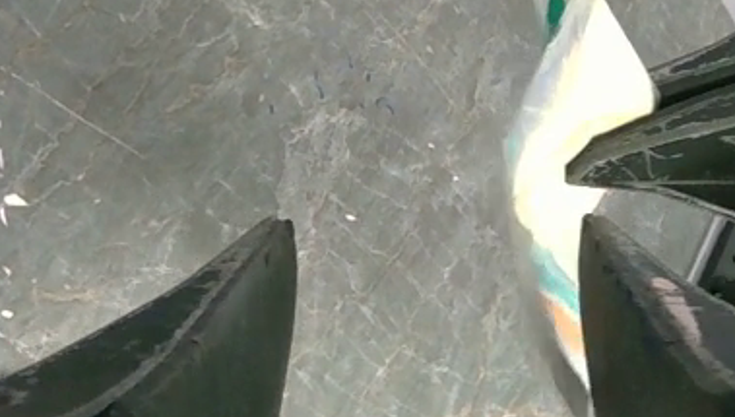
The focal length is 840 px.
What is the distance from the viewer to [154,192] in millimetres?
368

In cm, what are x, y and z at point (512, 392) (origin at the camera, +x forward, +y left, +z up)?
(48.0, -8.3, -10.3)

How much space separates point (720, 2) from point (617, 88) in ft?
2.060

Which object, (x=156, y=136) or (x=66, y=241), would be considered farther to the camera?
(x=156, y=136)

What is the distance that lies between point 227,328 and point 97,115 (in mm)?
276

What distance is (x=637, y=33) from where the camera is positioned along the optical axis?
0.626 m

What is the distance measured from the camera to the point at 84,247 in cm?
34.8

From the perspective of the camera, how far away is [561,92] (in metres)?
0.173

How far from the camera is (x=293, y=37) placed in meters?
0.426

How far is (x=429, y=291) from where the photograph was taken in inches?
17.90

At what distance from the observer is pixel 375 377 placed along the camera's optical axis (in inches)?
16.73

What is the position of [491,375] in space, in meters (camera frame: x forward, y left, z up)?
(0.472, -0.070, -0.091)

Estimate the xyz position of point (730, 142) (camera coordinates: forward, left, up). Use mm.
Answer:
(192, -86, 16)

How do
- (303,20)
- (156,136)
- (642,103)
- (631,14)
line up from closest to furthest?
(642,103) → (156,136) → (303,20) → (631,14)

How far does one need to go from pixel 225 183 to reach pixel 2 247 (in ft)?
0.320

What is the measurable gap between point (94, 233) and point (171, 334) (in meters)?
0.272

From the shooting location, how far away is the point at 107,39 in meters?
0.365

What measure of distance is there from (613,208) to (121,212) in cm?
34.0

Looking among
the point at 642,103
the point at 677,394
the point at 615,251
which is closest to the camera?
the point at 677,394

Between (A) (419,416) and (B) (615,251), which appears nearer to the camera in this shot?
(B) (615,251)

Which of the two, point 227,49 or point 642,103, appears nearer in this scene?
point 642,103

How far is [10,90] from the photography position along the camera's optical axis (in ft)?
1.110

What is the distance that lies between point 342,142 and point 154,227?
0.111 metres
